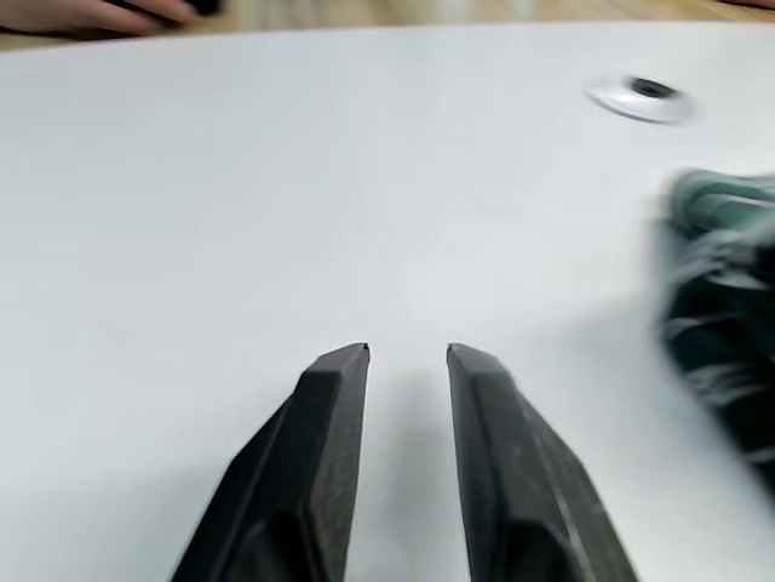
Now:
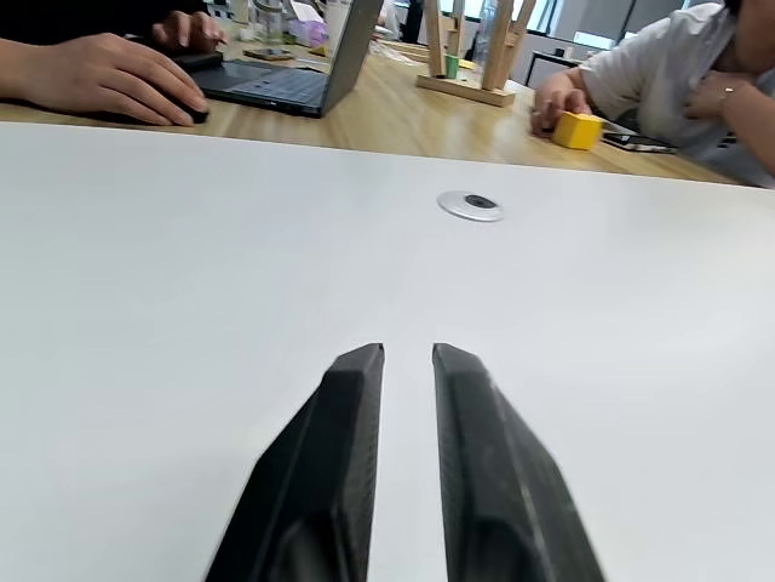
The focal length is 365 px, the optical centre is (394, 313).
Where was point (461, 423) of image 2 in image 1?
on the gripper
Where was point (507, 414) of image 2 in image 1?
on the gripper
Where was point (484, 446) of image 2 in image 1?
on the gripper
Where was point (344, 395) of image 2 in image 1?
on the gripper
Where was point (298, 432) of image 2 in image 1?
on the gripper
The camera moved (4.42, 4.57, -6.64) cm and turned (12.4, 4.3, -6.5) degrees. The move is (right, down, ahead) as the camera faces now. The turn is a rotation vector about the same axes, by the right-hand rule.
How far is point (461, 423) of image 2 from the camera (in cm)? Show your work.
Match in image 1: it moves with the camera, so can't triangulate
Depth: about 6.5 cm
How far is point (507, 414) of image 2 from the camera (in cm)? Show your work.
Match in image 1: it moves with the camera, so can't triangulate
Depth: about 6.6 cm
